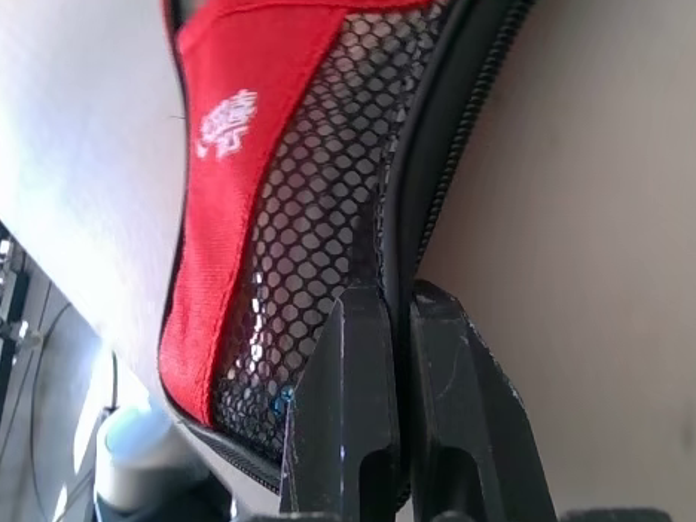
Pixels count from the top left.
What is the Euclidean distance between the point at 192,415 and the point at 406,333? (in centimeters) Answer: 6.5 centimeters.
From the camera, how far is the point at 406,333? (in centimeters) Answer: 10.6 centimeters.
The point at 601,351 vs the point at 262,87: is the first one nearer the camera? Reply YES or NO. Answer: YES.
